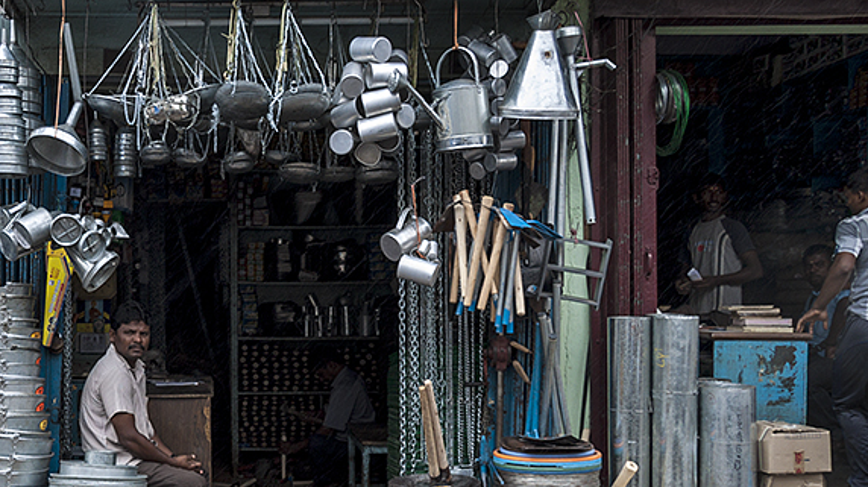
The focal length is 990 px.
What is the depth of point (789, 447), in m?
5.148
